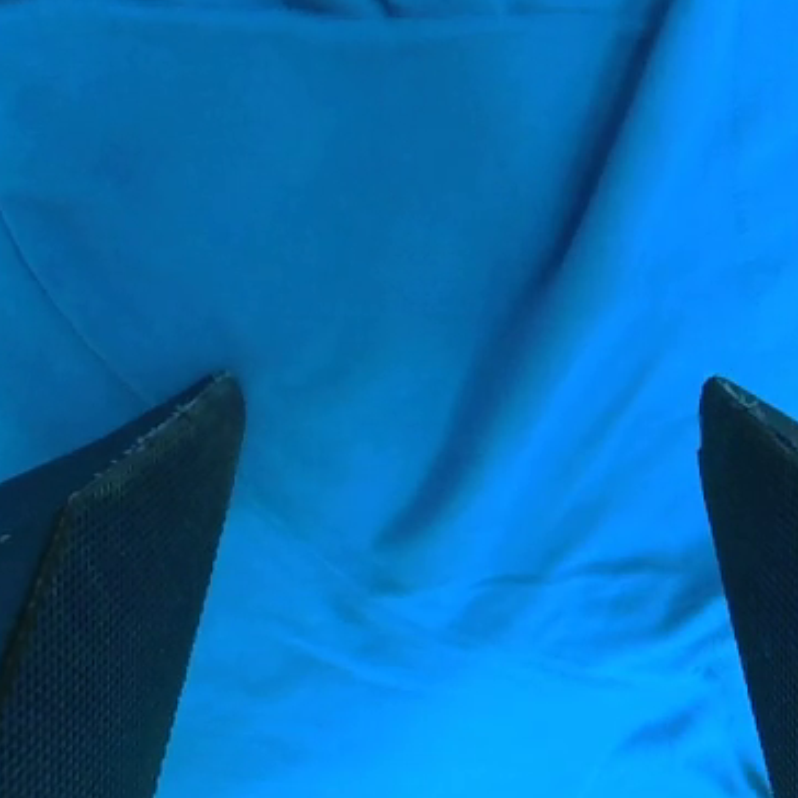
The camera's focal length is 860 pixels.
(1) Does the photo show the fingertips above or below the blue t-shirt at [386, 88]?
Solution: Below
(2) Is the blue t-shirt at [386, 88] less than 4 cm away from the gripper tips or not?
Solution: No
